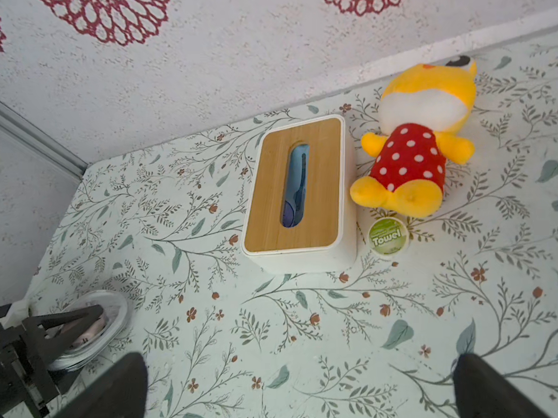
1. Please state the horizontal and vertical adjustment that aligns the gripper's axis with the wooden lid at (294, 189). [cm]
Left 1.1 cm and down 8.7 cm
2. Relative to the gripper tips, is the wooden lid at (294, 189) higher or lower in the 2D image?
Higher
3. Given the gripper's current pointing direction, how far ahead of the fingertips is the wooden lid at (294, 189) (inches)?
11.7 in
